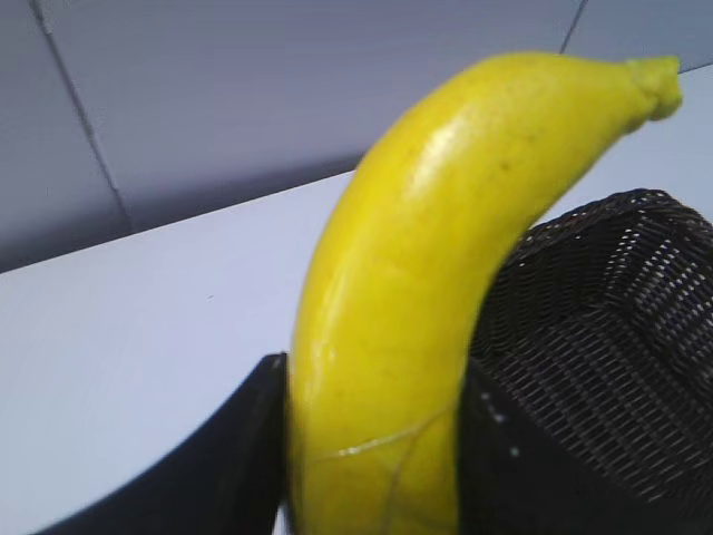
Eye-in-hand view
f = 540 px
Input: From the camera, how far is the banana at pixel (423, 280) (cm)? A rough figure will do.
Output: 9 centimetres.
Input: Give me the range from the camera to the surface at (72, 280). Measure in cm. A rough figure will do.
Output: 44 centimetres.
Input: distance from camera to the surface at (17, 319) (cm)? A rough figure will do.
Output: 42 centimetres.
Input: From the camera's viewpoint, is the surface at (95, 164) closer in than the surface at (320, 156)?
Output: Yes.
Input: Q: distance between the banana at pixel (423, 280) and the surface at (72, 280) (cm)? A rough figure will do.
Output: 42 centimetres.
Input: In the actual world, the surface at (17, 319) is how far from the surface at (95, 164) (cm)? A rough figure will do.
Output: 13 centimetres.
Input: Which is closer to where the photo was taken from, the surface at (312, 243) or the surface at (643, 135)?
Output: The surface at (312, 243).
